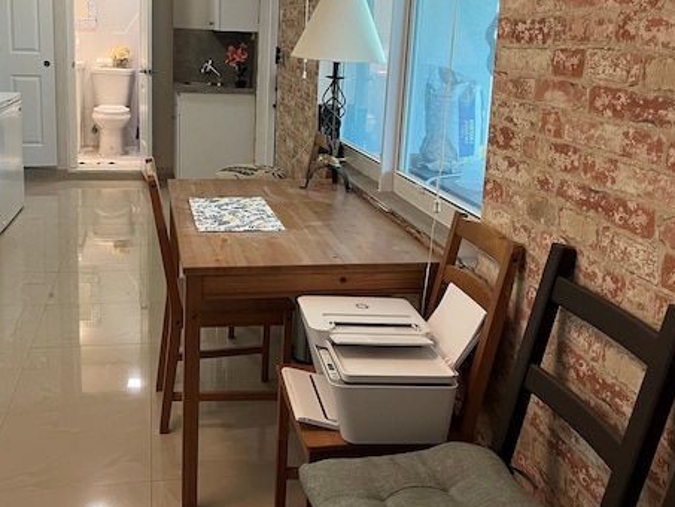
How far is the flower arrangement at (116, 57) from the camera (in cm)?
727.3
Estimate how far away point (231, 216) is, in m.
2.469
